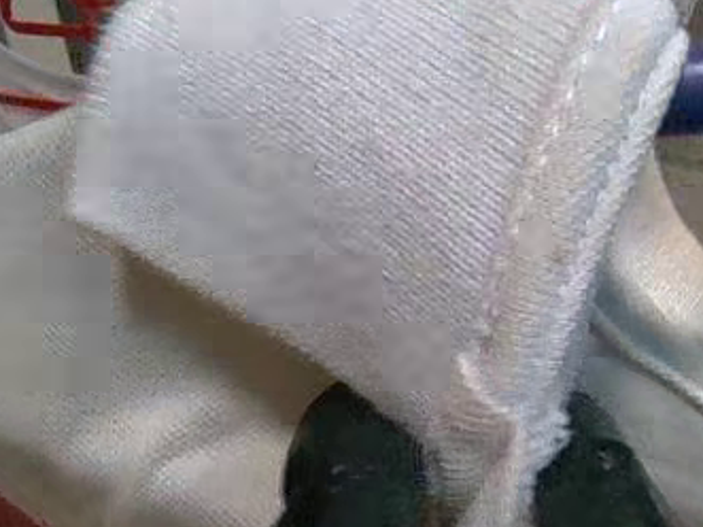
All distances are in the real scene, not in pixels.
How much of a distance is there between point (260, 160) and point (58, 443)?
62mm

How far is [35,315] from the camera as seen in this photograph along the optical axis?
4.88 inches

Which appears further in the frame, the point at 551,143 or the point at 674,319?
the point at 674,319

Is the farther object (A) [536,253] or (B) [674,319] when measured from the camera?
(B) [674,319]

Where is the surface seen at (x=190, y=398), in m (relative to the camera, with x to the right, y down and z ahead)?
(-0.021, 0.017, 0.111)

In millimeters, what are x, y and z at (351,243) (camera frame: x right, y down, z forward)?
(0, -2, 76)

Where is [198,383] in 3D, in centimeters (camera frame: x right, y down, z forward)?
(-1.9, 1.5, 11.0)

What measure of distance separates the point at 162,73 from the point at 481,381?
0.042 meters

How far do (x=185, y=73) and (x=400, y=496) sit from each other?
0.044 m

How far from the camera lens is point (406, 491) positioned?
2.60 inches

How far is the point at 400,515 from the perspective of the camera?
64 mm

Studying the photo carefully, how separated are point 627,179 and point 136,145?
4.6cm

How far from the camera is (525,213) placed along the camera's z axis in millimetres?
69

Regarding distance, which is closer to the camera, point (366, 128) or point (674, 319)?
point (366, 128)

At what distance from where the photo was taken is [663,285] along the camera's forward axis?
0.101m

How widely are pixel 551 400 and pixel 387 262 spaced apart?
1.8cm

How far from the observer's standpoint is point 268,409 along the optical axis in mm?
104

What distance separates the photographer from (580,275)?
6.8 centimetres

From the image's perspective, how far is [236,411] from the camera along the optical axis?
10.6cm

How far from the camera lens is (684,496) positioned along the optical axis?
0.325ft

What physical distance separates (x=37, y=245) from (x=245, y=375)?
0.126 feet
